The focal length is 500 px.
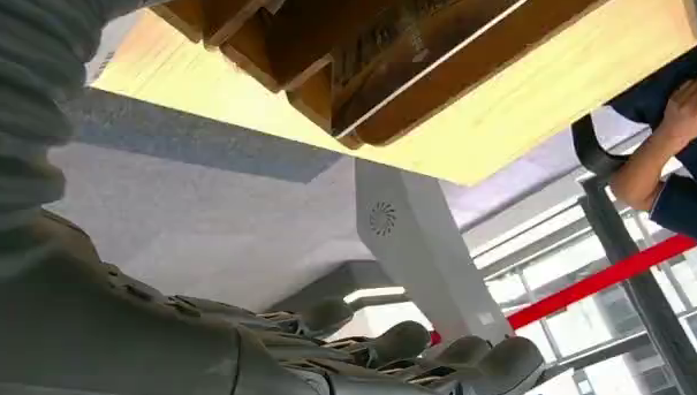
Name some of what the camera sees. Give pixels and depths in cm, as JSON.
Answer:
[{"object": "card", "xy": [426, 23], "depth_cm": 11.4}]

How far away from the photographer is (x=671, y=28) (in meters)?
0.40

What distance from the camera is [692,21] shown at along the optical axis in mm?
382

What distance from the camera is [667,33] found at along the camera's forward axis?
401 millimetres

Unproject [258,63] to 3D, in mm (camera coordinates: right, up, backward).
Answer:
(-26, 39, -149)

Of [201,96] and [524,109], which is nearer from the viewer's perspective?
[201,96]

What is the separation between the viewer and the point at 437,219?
1431 millimetres

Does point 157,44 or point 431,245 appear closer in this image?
point 157,44

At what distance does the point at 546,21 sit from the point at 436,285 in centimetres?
119.1

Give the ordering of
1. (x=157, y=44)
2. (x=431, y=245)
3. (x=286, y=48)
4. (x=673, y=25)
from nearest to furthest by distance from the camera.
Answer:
(x=286, y=48)
(x=157, y=44)
(x=673, y=25)
(x=431, y=245)

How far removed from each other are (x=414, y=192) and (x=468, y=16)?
1.35 metres

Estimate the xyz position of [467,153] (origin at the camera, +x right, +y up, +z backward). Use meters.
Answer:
(0.130, 0.048, -0.533)

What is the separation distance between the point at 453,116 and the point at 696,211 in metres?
0.63

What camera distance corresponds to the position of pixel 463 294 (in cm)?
125.2

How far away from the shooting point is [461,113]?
0.44 m

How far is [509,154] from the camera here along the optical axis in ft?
1.85

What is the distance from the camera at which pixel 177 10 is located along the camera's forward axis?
0.14 m
